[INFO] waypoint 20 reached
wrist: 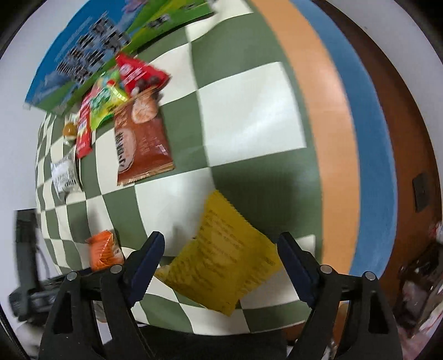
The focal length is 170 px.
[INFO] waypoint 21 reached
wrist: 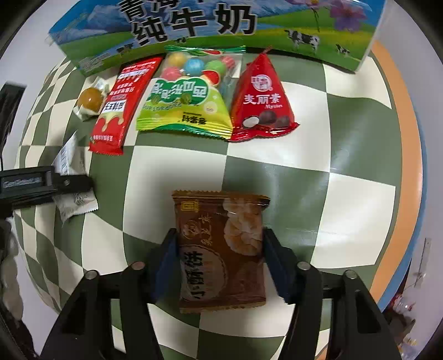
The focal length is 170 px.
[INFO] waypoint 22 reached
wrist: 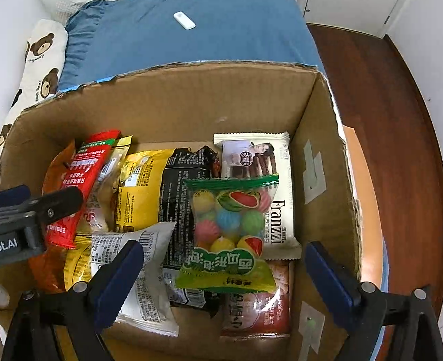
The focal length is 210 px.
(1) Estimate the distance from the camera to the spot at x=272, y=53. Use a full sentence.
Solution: The distance between the camera and the spot at x=272, y=53 comes out to 60.3 centimeters.
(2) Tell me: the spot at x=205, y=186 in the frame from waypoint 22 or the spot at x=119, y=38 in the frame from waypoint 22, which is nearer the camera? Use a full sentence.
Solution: Of the spot at x=205, y=186 in the frame from waypoint 22 and the spot at x=119, y=38 in the frame from waypoint 22, the one in front from the camera's view is the spot at x=205, y=186 in the frame from waypoint 22.
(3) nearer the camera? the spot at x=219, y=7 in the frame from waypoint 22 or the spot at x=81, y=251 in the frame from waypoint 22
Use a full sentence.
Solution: Between the spot at x=219, y=7 in the frame from waypoint 22 and the spot at x=81, y=251 in the frame from waypoint 22, the one more in the foreground is the spot at x=81, y=251 in the frame from waypoint 22.
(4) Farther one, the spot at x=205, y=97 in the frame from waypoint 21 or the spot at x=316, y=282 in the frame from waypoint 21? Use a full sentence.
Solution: Of the spot at x=205, y=97 in the frame from waypoint 21 and the spot at x=316, y=282 in the frame from waypoint 21, the more distant from the viewpoint is the spot at x=205, y=97 in the frame from waypoint 21.
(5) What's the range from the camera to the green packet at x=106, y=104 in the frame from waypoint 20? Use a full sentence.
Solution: The distance from the camera to the green packet at x=106, y=104 in the frame from waypoint 20 is 14.8 centimeters.
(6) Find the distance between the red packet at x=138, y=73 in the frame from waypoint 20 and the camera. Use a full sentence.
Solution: The distance between the camera and the red packet at x=138, y=73 in the frame from waypoint 20 comes out to 13.3 centimeters.
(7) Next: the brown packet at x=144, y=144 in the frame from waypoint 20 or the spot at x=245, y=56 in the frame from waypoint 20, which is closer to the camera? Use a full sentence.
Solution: Looking at the brown packet at x=144, y=144 in the frame from waypoint 20 and the spot at x=245, y=56 in the frame from waypoint 20, the camera sits closer to the spot at x=245, y=56 in the frame from waypoint 20.
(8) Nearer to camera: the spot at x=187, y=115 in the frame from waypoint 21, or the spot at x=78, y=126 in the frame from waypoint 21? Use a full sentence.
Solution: Between the spot at x=78, y=126 in the frame from waypoint 21 and the spot at x=187, y=115 in the frame from waypoint 21, the nearer to the camera turns out to be the spot at x=187, y=115 in the frame from waypoint 21.
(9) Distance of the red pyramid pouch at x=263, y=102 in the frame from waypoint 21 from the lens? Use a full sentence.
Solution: From where the picture was taken, the red pyramid pouch at x=263, y=102 in the frame from waypoint 21 is about 10.3 centimeters away.
